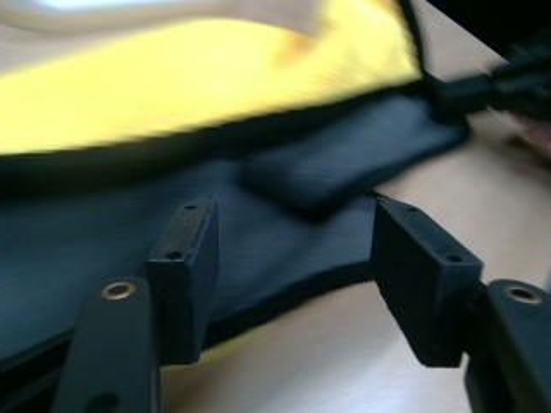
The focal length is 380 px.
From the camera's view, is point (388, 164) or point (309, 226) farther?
point (388, 164)

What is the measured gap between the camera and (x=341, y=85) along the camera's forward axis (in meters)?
0.247

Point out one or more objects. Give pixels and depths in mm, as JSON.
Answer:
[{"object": "grey cloth", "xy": [49, 258], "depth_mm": 115}]

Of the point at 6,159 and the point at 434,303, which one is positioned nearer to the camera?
the point at 434,303

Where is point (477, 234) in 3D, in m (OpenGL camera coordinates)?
(0.121, -0.017, -0.228)

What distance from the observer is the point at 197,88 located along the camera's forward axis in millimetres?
199

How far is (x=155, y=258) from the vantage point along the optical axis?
0.071 metres

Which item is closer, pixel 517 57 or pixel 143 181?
pixel 143 181

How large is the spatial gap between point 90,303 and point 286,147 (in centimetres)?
15.6

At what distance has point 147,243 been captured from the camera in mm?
140

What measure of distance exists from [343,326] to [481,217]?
135mm

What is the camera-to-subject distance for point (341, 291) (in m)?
0.169

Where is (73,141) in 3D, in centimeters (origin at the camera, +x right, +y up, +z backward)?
(-8.6, 2.8, -15.5)

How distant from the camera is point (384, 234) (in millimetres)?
95

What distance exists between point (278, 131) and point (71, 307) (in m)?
0.136

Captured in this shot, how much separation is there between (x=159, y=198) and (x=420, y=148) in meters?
0.181

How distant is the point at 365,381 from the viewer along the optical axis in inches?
5.88

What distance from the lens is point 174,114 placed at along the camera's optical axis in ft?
0.603
